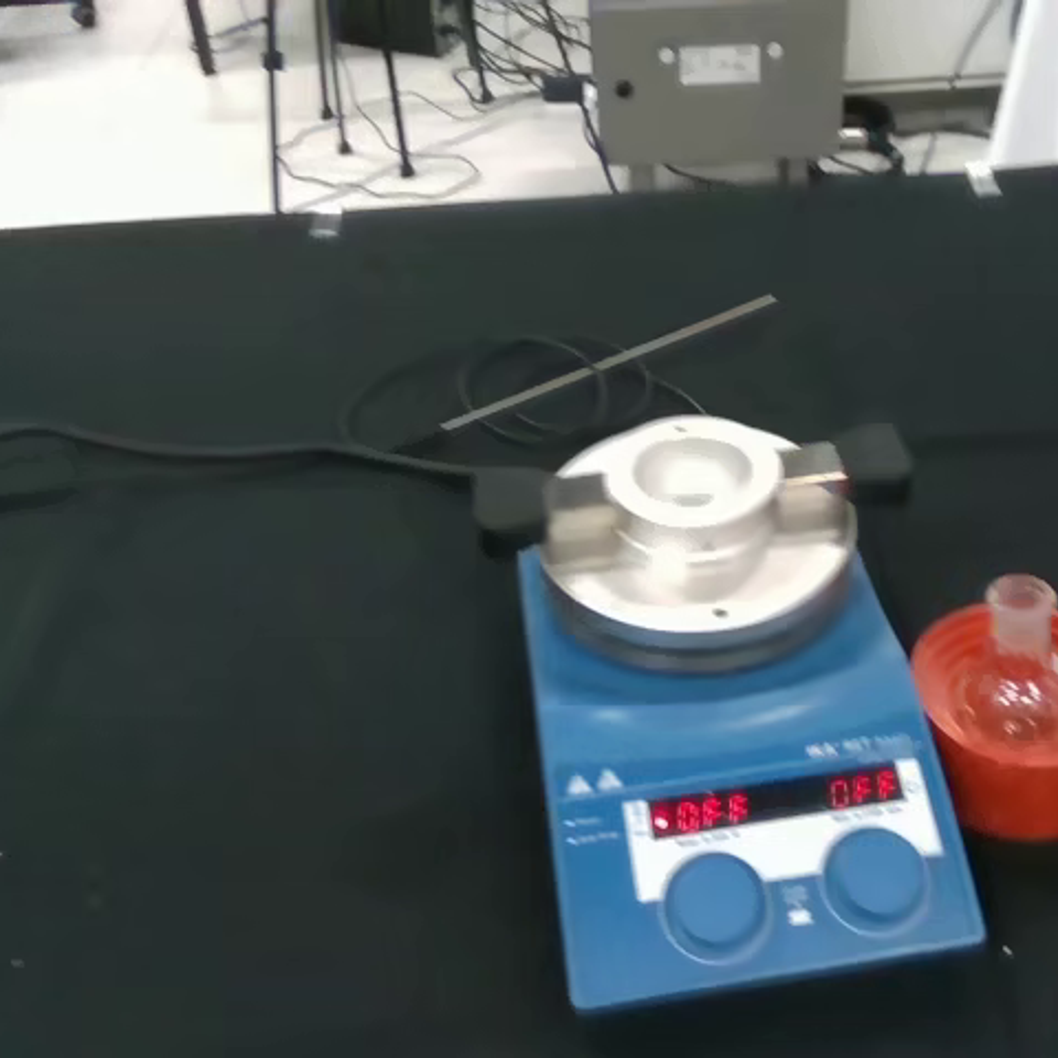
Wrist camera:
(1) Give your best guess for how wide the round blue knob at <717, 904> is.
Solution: 3.7 cm
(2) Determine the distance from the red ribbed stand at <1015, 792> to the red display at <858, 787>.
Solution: 6.9 cm
